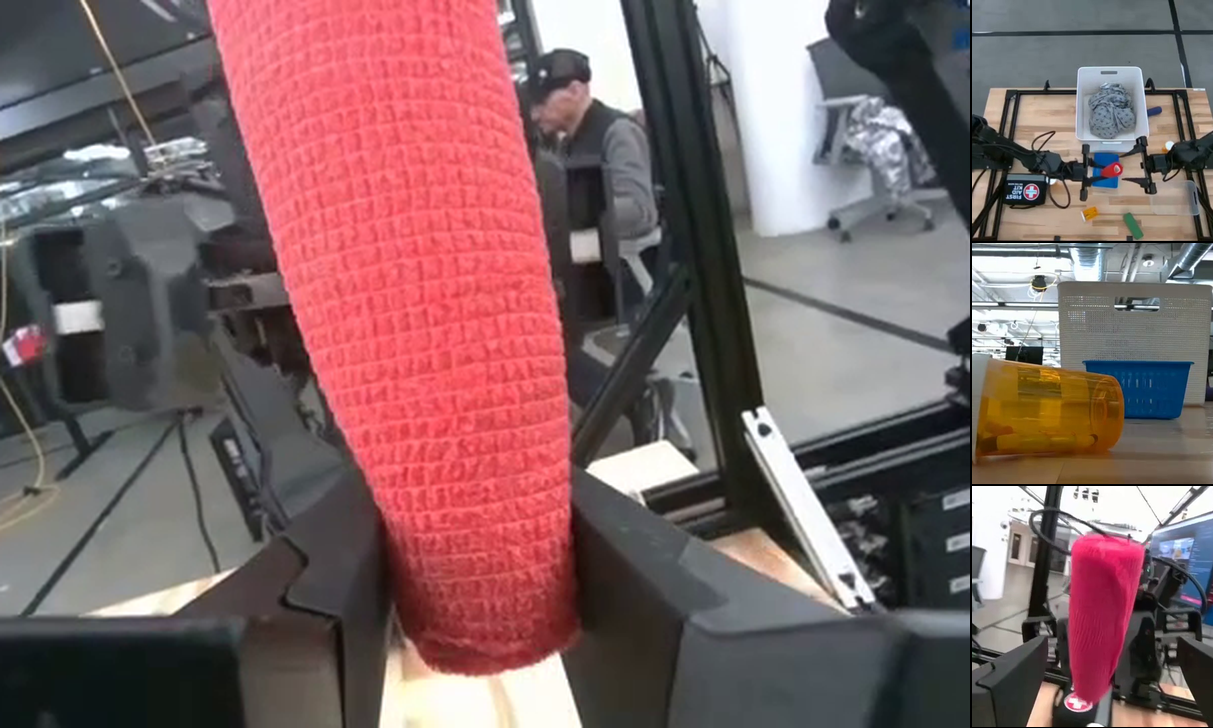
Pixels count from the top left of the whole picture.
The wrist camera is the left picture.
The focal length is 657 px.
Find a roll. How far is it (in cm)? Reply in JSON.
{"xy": [477, 609], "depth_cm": 8.1}
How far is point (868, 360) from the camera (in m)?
2.564
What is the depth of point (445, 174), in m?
0.076
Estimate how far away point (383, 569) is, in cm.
8.2
